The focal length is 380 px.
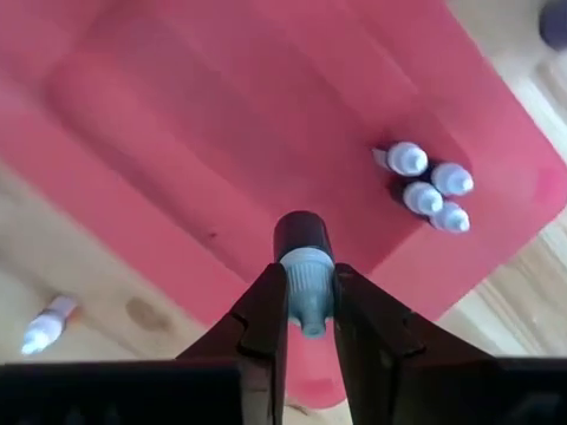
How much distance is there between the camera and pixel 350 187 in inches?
9.93

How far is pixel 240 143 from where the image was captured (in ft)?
0.783

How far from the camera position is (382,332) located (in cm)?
6.7

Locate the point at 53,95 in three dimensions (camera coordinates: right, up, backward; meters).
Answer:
(-0.135, 0.069, -0.221)

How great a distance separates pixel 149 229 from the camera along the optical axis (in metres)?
0.247

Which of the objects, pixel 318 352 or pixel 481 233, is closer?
pixel 481 233

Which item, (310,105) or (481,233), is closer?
(481,233)

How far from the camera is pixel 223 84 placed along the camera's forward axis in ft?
0.751

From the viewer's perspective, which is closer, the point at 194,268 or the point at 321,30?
the point at 321,30

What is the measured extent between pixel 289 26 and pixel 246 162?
0.084 meters

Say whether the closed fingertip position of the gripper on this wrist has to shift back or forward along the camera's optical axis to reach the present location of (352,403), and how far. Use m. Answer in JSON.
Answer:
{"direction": "back", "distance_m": 0.026}

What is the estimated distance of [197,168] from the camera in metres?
0.240

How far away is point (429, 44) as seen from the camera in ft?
0.640

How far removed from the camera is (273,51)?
8.93 inches

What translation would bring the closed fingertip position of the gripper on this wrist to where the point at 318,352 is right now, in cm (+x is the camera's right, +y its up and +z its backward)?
(1.4, -7.1, -13.7)

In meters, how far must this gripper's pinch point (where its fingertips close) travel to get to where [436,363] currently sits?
0.056

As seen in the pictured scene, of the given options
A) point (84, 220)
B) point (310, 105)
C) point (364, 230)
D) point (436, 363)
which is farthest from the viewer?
point (364, 230)

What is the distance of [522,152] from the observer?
20.8cm

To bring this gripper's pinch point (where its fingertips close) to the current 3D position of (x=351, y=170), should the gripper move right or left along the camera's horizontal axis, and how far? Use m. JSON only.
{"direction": "right", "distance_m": 0.036}

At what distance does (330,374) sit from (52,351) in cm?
19.4

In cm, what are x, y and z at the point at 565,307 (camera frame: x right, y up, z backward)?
(21.4, -7.2, -29.4)

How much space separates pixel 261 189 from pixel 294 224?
4.87 inches

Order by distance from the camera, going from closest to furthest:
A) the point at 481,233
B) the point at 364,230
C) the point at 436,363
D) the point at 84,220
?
the point at 436,363 < the point at 84,220 < the point at 481,233 < the point at 364,230

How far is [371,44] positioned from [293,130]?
6.9 centimetres

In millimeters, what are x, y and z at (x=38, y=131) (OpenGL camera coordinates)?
(-147, 49, -225)

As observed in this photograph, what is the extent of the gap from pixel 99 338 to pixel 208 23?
0.720ft

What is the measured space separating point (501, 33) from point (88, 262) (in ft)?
0.984
